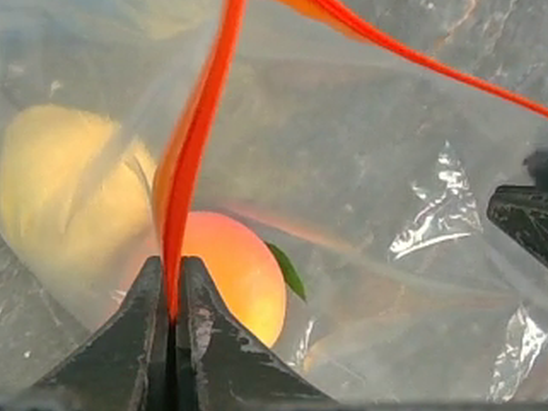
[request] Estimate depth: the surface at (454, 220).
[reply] Depth: 46.0 cm.
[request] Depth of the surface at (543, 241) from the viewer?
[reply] Estimated at 19.0 cm.
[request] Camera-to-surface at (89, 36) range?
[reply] Its depth is about 38.4 cm.
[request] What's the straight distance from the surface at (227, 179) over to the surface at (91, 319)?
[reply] Approximately 11.7 cm.
